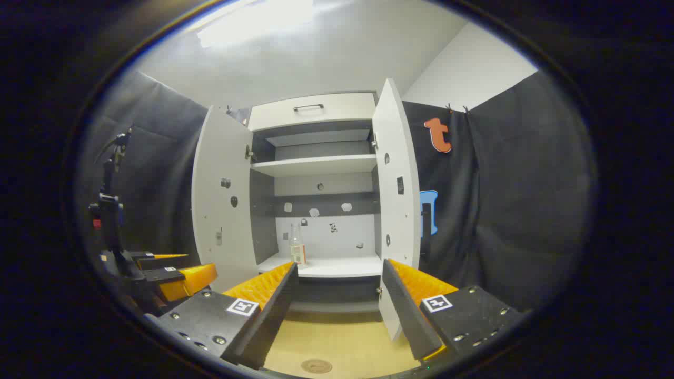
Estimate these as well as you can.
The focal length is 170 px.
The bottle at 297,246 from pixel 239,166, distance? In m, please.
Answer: 0.375 m
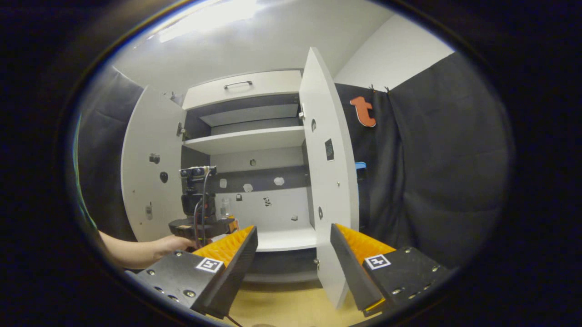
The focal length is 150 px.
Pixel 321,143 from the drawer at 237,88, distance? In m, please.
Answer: 0.425 m
